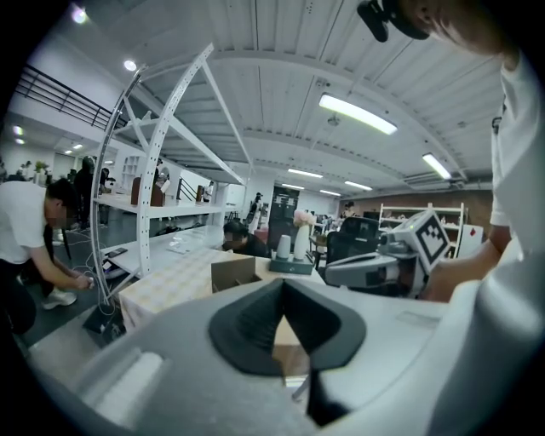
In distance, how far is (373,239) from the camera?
2.920ft

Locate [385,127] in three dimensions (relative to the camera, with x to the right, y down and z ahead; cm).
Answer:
(154.3, -128.7, 129.6)

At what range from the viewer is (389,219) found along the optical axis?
3.877m

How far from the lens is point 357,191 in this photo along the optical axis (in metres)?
4.740

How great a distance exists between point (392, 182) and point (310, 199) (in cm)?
327.3

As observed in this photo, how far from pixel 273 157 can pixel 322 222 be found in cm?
313.1

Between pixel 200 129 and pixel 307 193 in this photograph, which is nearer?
pixel 200 129

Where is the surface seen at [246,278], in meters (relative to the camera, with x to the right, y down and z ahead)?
(-0.108, 0.215, 0.410)

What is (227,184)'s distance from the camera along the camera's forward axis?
2308 millimetres

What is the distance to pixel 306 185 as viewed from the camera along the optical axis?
4794mm

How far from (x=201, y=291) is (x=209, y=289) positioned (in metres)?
0.030

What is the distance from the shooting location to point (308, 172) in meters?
4.115

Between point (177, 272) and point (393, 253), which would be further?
point (177, 272)

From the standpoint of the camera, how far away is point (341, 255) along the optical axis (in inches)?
40.37

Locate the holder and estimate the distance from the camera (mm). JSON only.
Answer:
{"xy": [234, 273], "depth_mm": 378}

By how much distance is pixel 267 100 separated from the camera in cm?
174.6

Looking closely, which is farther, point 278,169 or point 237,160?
point 278,169

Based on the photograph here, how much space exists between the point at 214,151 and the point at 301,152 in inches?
100.22
